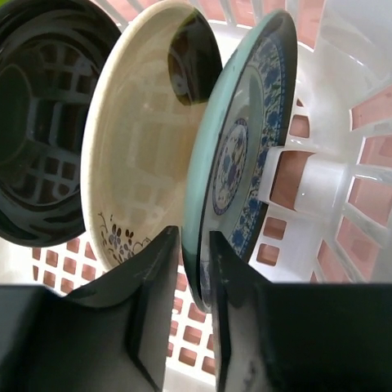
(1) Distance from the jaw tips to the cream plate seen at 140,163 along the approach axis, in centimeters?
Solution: approx. 3.7 centimeters
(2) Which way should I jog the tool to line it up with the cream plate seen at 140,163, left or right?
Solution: left
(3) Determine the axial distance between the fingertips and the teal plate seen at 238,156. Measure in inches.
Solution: approx. 2.0 inches
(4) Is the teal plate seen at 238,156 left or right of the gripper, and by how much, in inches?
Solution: right: 0.9 inches
